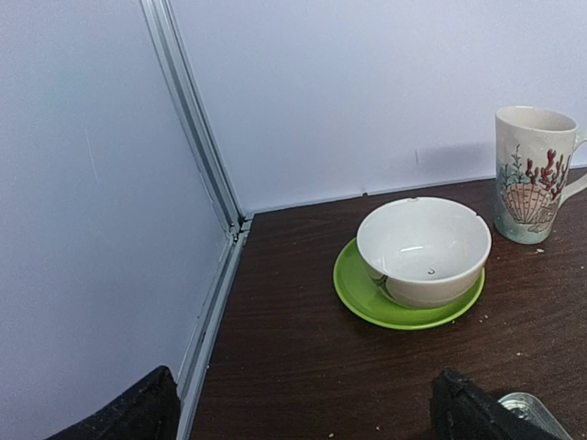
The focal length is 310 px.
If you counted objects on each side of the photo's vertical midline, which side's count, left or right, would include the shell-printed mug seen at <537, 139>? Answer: Right
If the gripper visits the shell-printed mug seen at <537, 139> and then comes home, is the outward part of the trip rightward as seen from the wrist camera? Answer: Yes
